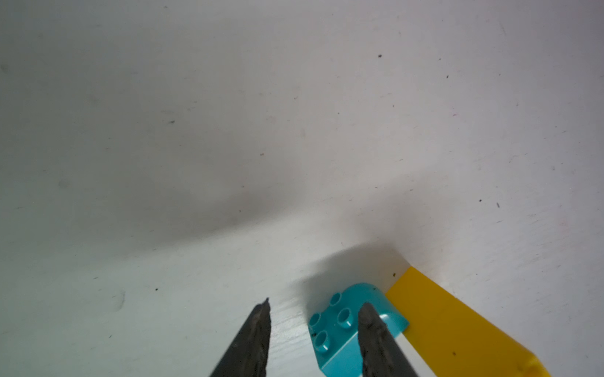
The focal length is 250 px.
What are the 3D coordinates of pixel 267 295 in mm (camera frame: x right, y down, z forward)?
(-20, 58, 149)

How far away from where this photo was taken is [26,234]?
12.8cm

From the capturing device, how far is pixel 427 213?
0.157 meters

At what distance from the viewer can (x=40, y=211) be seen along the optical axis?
5.02 inches

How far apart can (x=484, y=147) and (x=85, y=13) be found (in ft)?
0.776

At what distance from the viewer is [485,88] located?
15.5 cm

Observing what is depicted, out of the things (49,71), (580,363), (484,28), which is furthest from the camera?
(580,363)

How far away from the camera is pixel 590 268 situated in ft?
0.607

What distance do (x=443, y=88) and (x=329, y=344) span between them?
0.157m

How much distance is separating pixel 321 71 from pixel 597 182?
229 millimetres

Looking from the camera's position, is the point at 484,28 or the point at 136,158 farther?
the point at 484,28

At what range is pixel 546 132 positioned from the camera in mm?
166

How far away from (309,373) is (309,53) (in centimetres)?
18.2

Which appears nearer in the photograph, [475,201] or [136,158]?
[136,158]

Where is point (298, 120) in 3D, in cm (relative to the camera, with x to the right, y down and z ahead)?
(-0.2, -3.7, 14.0)

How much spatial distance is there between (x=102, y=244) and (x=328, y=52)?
154 millimetres

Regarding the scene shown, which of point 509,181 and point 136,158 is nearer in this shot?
point 136,158

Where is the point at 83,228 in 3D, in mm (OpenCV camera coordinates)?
(-109, 18, 131)

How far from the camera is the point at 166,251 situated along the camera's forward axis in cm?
13.8

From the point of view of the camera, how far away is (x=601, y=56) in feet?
0.551

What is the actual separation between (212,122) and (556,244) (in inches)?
10.01

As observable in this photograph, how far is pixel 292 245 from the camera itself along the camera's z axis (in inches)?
5.82

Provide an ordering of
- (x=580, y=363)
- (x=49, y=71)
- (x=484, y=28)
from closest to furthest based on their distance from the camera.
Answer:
(x=49, y=71) < (x=484, y=28) < (x=580, y=363)
